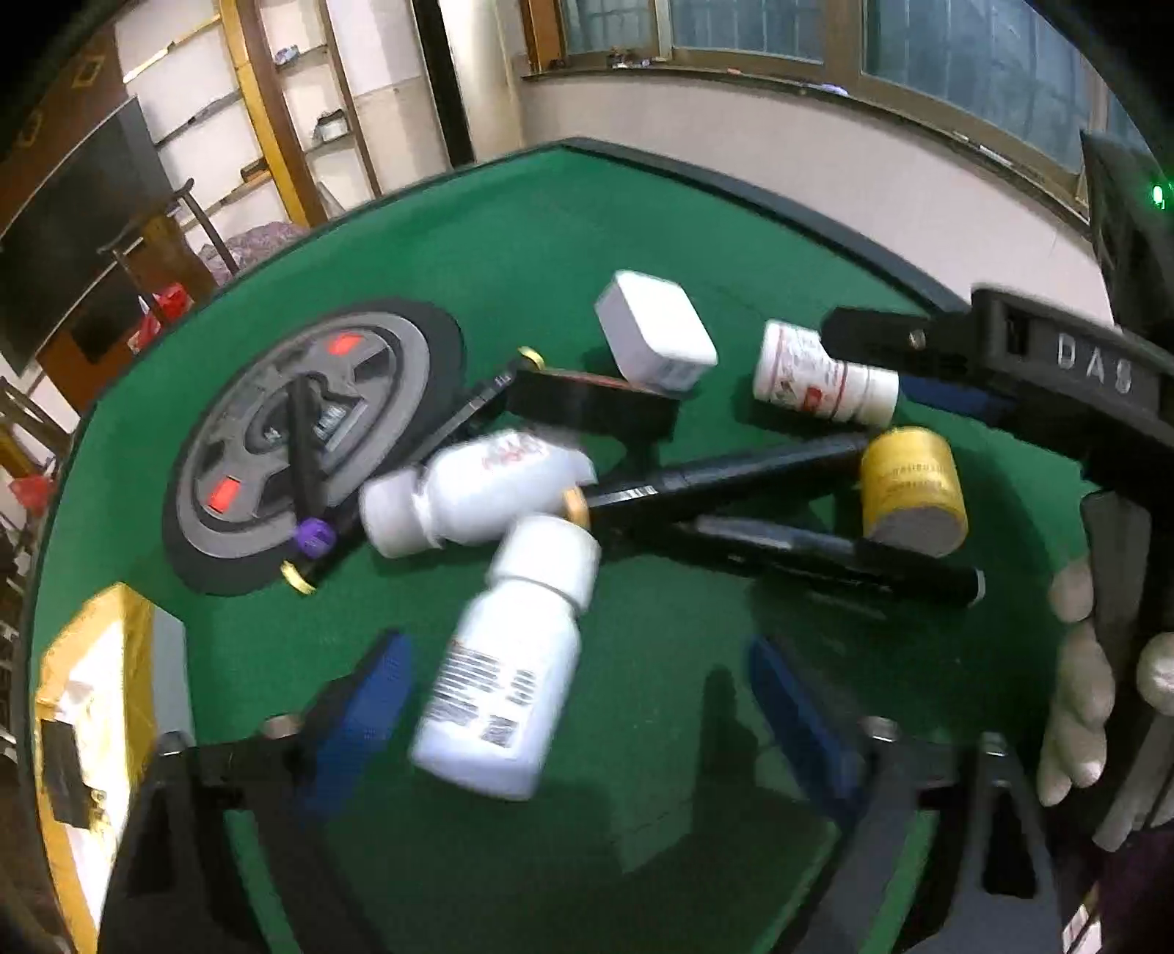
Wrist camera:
The camera sees the white bottle at pixel (499, 693) at a depth of 10cm.
Measured across, the white bottle at pixel (499, 693) comes to 3cm.
